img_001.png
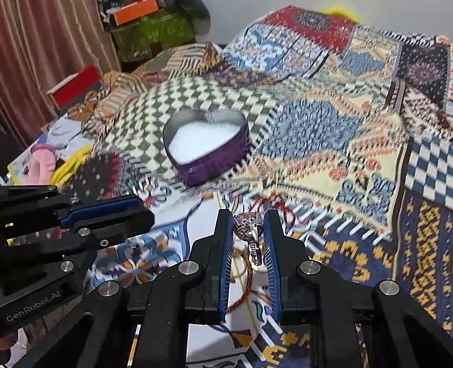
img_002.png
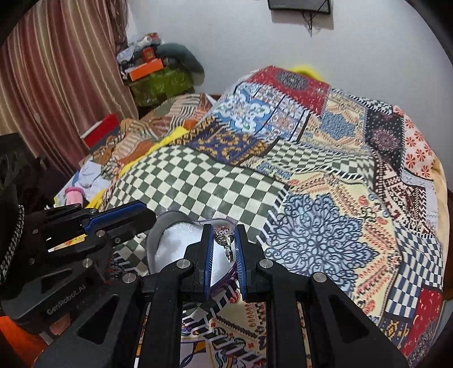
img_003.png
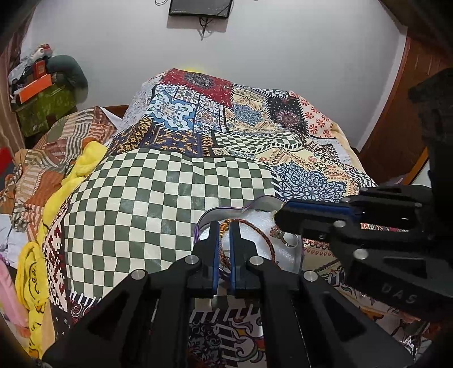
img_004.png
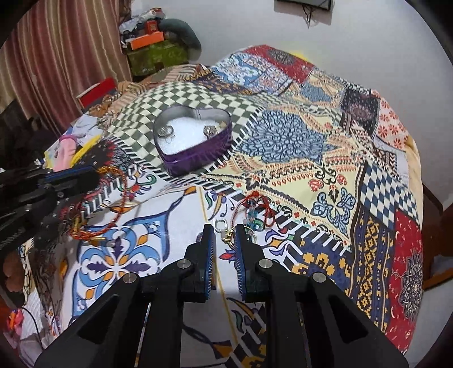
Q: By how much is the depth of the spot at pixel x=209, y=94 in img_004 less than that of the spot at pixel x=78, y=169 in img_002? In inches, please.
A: 37.5 in
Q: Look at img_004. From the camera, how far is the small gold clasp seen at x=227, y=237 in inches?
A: 4.9 in
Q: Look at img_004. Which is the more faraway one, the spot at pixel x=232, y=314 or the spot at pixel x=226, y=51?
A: the spot at pixel x=226, y=51
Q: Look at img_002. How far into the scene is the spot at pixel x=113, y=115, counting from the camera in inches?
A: 36.7 in
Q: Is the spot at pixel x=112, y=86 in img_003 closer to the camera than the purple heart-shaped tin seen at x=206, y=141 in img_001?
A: no
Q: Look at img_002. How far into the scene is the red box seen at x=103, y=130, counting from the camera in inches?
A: 35.5 in
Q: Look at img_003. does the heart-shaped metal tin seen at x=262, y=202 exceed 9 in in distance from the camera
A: no
